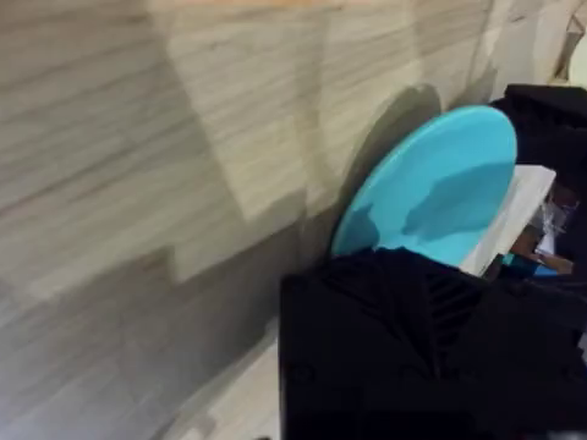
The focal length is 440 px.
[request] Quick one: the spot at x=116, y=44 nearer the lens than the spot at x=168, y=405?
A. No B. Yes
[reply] B.
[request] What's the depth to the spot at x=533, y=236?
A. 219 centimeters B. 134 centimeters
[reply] A.
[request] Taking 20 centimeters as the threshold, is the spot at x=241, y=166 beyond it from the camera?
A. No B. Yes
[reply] A.
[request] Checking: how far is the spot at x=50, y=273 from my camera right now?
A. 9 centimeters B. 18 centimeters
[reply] A.
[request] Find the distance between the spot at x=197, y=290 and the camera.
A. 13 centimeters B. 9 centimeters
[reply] A.
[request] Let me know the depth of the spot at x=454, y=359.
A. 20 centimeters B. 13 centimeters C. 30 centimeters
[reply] B.
